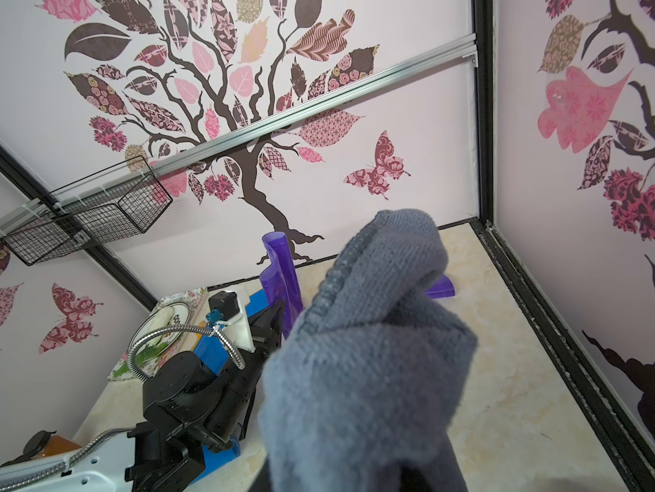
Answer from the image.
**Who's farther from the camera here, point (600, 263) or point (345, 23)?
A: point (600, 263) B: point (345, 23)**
B

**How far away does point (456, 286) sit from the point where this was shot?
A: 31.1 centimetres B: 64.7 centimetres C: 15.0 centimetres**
B

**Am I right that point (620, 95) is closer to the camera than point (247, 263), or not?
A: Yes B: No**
A

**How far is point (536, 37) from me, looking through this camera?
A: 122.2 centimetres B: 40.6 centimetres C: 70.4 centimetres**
B

